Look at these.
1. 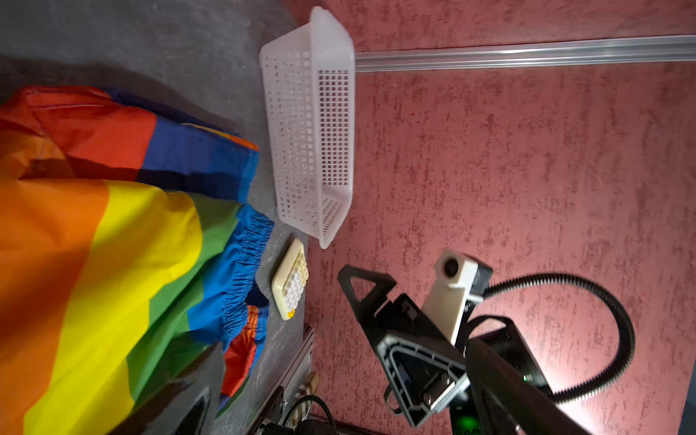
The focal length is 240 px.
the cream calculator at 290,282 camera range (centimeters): 51.0
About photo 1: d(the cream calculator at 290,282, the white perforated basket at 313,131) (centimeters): 29.5
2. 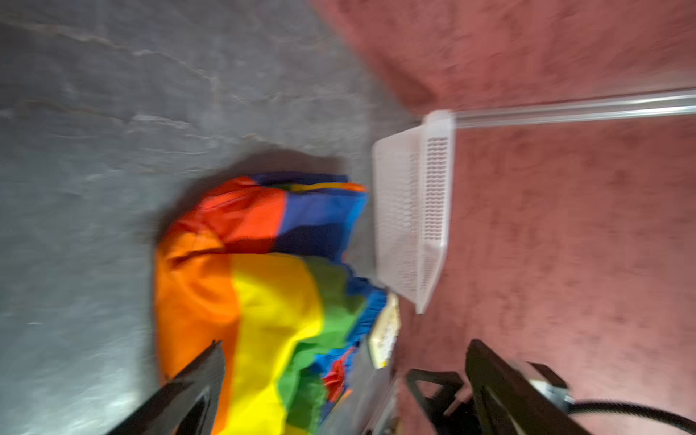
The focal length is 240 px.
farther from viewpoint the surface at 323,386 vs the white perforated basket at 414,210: white perforated basket at 414,210
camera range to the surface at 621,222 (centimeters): 52.5
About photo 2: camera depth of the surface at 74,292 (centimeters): 13.8
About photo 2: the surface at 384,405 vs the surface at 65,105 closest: surface at 65,105
